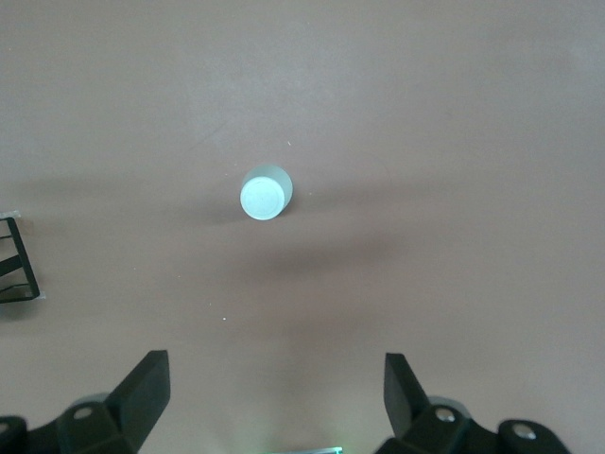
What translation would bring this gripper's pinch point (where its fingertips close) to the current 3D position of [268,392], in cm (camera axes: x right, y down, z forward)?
(-5.2, 22.7, 47.1)

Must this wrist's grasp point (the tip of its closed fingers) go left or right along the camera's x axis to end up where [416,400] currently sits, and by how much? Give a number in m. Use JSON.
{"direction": "right", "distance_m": 0.046}

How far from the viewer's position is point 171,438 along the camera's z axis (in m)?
0.654

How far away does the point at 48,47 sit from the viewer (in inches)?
19.30

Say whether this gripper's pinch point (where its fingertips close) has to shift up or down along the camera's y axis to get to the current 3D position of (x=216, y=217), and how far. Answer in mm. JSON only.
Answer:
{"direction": "up", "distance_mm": 77}

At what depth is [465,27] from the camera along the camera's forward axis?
0.498 metres

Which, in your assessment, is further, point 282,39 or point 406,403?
point 282,39

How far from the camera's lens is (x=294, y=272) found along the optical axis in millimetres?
580

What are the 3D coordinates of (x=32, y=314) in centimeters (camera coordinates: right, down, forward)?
(-44.1, 13.9, 58.7)

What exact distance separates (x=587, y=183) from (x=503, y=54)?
0.240 meters

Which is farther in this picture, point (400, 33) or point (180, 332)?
point (180, 332)

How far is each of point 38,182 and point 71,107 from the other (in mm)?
123

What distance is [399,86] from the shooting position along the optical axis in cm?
51.5

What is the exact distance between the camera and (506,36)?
50.3 centimetres

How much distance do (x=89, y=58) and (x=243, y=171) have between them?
0.842ft

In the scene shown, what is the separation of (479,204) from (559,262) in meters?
0.172

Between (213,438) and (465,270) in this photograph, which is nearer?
(465,270)

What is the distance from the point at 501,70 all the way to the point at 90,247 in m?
0.662

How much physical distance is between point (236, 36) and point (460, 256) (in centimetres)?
46.6

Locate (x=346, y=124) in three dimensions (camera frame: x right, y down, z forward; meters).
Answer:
(0.060, -0.150, 0.526)

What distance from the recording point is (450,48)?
1.655 feet

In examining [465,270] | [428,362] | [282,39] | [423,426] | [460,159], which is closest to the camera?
[423,426]

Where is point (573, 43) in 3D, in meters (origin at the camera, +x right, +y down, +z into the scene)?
(0.375, -0.258, 0.507)

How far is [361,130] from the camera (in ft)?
1.735

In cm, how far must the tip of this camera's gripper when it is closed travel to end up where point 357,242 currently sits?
41.9

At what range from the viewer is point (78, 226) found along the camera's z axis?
1.813 feet

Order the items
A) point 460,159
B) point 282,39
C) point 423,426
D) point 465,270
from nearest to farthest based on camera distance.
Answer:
point 423,426 → point 282,39 → point 460,159 → point 465,270
